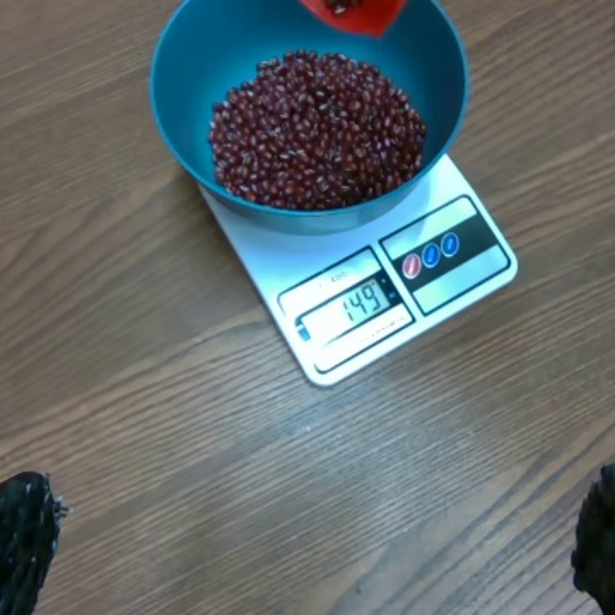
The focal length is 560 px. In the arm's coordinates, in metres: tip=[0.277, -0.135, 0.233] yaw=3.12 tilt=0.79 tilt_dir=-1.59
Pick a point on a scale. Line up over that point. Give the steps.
Scale: pixel (436, 272)
Spot straight below the gripper: (321, 502)
Gap right in the image ≈ 0.069 m
Gap up in the image ≈ 0.138 m
Image right, in the arm's axes = (cos(yaw), sin(yaw)) = (cos(3.12), sin(3.12)) = (-1.000, 0.022)
Image up, in the arm's axes = (-sin(yaw), cos(yaw)) = (-0.022, -1.000)
Move = gap right × image right + gap up × image up = 0.069 × (-1.000, 0.022) + 0.138 × (-0.022, -1.000) = (-0.072, -0.136) m
Goal = tip + move = (0.277, -0.135) + (-0.072, -0.136) = (0.205, -0.271) m
Length of the move = √((-0.072)² + (-0.136)²) = 0.154 m
Lined up already (within 0.02 m)? 0.154 ≥ 0.02, so no
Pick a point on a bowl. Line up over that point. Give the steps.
Bowl: pixel (169, 94)
Spot straight below the gripper: (321, 502)
Gap right in the image ≈ -0.087 m
Gap up in the image ≈ 0.209 m
Image right, in the arm's axes = (cos(yaw), sin(yaw)) = (cos(3.12), sin(3.12)) = (-1.000, 0.022)
Image up, in the arm's axes = (-sin(yaw), cos(yaw)) = (-0.022, -1.000)
Move = gap right × image right + gap up × image up = -0.087 × (-1.000, 0.022) + 0.209 × (-0.022, -1.000) = (0.082, -0.211) m
Goal = tip + move = (0.277, -0.135) + (0.082, -0.211) = (0.359, -0.346) m
Length of the move = √(0.082² + (-0.211)²) = 0.226 m
Lined up already (within 0.02 m)? 0.226 ≥ 0.02, so no
